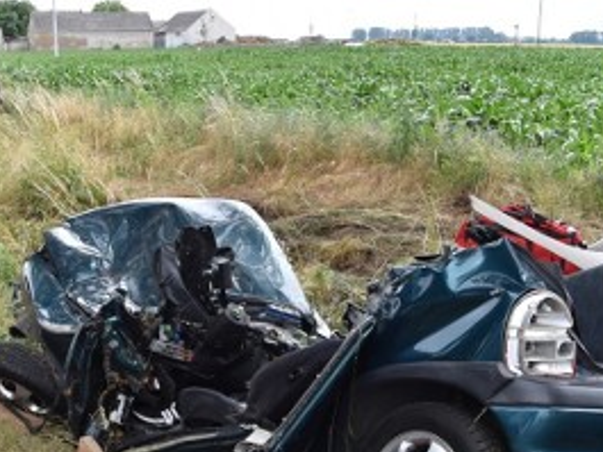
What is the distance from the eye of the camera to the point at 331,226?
851 cm

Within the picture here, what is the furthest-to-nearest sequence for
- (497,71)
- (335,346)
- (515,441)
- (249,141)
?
(497,71), (249,141), (335,346), (515,441)

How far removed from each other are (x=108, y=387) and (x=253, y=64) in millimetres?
37368

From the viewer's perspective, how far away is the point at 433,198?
8660 millimetres

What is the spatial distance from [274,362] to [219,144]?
20.8 feet

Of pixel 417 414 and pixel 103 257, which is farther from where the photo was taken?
pixel 103 257

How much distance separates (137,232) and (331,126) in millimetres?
4602

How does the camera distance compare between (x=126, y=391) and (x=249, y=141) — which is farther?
(x=249, y=141)

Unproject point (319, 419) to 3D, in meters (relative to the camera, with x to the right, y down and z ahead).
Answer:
(0.06, 0.68, 4.21)

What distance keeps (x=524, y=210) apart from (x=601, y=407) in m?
1.42

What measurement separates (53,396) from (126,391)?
1.74ft

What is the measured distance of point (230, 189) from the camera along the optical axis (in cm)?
992

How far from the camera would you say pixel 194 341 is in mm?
5195

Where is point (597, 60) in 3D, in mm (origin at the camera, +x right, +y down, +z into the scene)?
(11243, -6290, 46272)

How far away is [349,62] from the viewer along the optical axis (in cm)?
4067

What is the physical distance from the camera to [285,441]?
4160 millimetres

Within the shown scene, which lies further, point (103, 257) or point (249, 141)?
point (249, 141)

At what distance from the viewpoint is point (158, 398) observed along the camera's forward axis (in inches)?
210

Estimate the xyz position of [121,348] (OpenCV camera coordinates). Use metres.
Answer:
(-0.81, 0.55, 5.39)

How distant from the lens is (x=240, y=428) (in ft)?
14.8

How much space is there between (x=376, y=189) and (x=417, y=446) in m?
5.32

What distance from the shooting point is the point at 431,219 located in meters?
8.20

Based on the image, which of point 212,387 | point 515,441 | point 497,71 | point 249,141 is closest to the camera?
point 515,441
